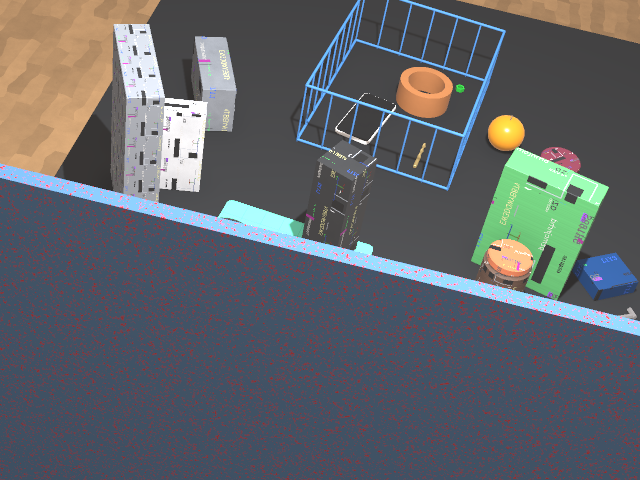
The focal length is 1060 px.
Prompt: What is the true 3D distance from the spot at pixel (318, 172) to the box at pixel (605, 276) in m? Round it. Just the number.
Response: 0.5

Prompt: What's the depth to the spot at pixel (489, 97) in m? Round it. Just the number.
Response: 2.2

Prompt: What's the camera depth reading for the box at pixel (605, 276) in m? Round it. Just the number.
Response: 1.8

